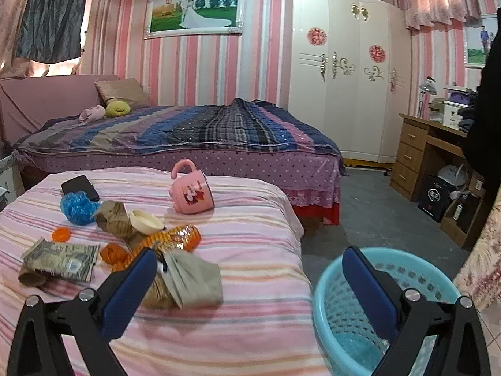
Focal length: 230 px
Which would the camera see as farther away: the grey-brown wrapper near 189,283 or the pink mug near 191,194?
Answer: pink mug
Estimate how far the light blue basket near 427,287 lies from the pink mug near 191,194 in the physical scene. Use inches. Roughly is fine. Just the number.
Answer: 18
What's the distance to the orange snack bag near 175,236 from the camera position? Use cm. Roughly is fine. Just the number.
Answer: 32
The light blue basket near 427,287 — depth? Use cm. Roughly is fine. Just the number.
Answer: 26
